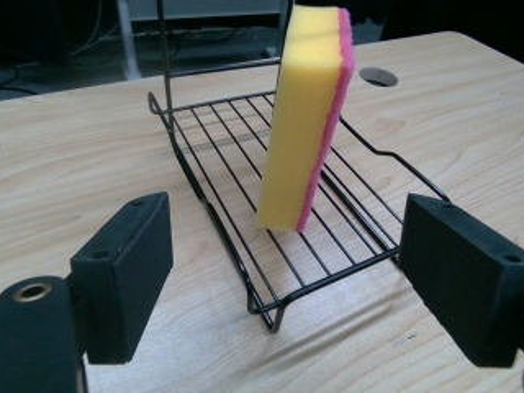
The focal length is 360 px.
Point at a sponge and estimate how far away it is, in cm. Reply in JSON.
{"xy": [307, 123], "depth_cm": 16.5}
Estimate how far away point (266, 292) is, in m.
0.23
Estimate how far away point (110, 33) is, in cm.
167.6
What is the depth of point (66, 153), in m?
0.30
